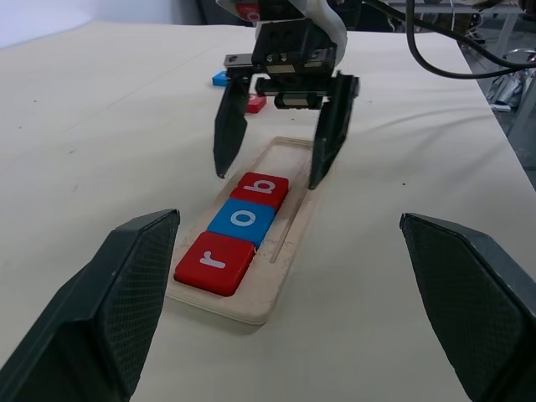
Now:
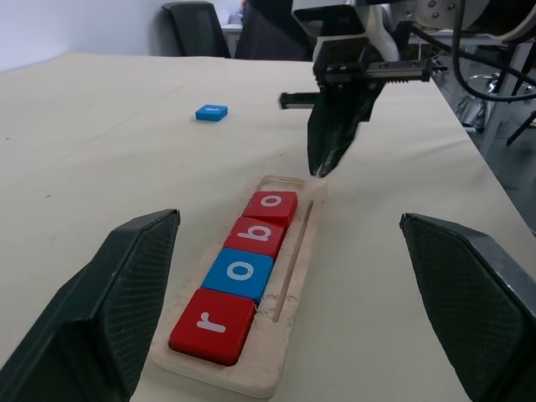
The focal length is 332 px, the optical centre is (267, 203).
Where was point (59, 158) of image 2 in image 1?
[82, 119]
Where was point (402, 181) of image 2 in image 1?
[411, 145]
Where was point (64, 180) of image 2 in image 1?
[85, 138]
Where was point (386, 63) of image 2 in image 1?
moved
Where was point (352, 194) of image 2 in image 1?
[359, 156]
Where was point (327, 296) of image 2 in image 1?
[324, 245]
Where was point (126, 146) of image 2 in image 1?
[143, 109]
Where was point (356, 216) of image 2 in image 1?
[361, 176]
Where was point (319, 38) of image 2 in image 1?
moved
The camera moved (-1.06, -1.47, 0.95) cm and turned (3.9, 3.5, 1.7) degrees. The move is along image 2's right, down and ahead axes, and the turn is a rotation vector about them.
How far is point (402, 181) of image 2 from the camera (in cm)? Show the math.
Same point in image 1: (411, 145)
Lens distortion: small
Corrected for the turn = (411, 145) rotated by (-3.9, -3.5, -1.7) degrees = (385, 165)
Parallax in x = 385 - 402 = -17 px
Pixels from centre = 385 - 267 = 118 px
Depth = (focal length * move right - pixels from centre * move ahead) / parallax = (332 * (-1.06) - 118 * 0.95) / (-17) = (-351.92 - 112.1) / (-17) = -464.02 / (-17) = 27.3 cm
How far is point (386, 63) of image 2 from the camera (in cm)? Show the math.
Same point in image 1: it moved, so can't triangulate
Depth by eye ~ 22.8 cm
